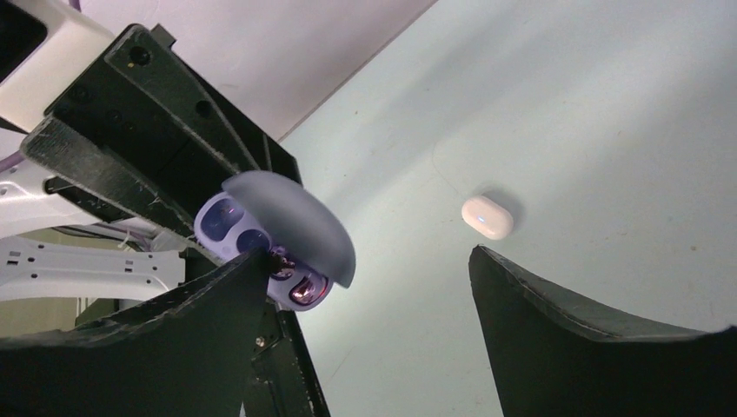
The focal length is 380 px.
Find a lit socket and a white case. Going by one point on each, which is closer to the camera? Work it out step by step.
Lit socket: pixel (305, 291), depth ≈ 15.4 cm
White case: pixel (487, 218), depth ≈ 44.8 cm
Compare the depths: 15.4 < 44.8
Closer to the camera: lit socket
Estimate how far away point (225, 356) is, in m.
0.103
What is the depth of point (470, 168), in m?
0.506
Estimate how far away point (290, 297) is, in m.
0.153
